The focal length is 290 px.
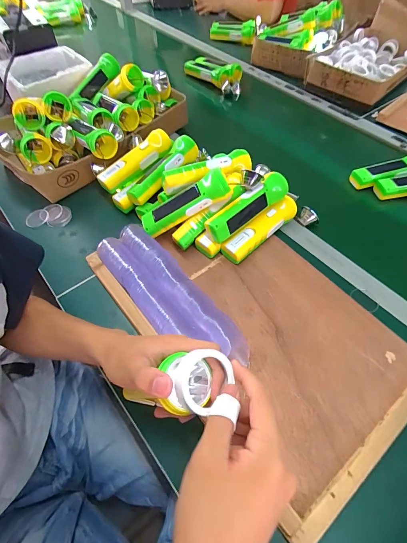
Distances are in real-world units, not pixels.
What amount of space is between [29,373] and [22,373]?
10 millimetres

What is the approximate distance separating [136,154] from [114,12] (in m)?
1.207

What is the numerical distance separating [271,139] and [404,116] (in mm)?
363

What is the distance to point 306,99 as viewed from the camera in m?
0.862

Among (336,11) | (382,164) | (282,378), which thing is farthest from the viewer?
(336,11)

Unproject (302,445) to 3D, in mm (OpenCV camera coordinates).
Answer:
(120, 212, 356)

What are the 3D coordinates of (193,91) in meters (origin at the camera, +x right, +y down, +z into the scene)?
(-0.033, -0.589, 0.958)

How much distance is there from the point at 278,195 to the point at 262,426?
0.402 metres

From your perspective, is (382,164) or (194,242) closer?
(194,242)

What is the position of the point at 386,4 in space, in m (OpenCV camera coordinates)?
(0.851, -1.243, 1.363)

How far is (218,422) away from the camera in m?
0.220

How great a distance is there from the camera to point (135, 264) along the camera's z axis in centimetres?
47.2

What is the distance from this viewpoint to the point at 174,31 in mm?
1128

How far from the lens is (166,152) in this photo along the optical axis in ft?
1.926

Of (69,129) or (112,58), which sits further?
(112,58)

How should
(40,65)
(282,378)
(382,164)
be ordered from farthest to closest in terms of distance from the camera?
(40,65) → (382,164) → (282,378)

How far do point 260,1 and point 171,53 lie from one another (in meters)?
0.397

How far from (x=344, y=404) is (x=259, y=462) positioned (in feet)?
0.807

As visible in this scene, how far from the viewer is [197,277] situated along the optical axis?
50.0 centimetres

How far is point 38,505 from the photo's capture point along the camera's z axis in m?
0.407

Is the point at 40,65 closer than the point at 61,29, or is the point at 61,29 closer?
the point at 40,65

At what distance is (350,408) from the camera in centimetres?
38.4

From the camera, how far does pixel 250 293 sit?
48.1cm
